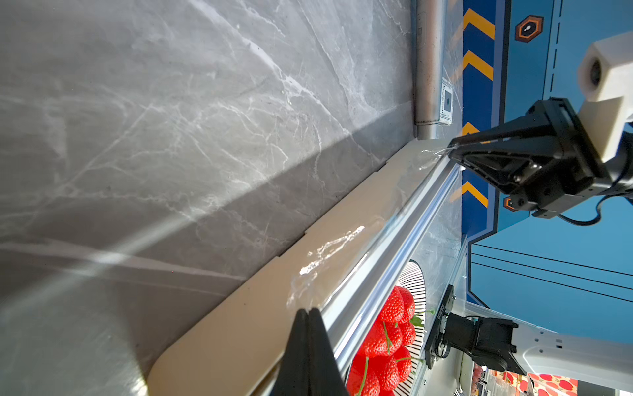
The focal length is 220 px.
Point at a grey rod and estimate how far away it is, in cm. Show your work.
Pixel: (426, 68)
Endpoints: (415, 68), (441, 70)
Apparent size = √((441 − 415)² + (70 − 68)²) = 26 px
True size ≈ 3.3 cm
Distance from the camera = focal length × true size / apparent size = 220 × 3.3 / 26 = 27.9 cm
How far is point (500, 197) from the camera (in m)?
0.63
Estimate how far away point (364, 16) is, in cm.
21.7
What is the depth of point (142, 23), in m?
0.10
